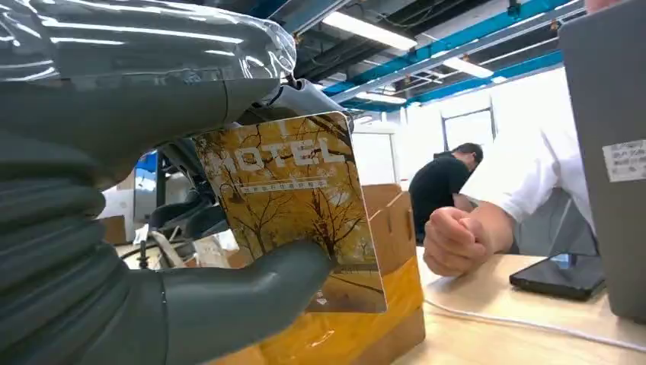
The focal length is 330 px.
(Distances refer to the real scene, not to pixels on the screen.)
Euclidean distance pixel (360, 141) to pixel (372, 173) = 6 cm
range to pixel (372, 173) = 61 cm
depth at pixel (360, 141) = 60 cm
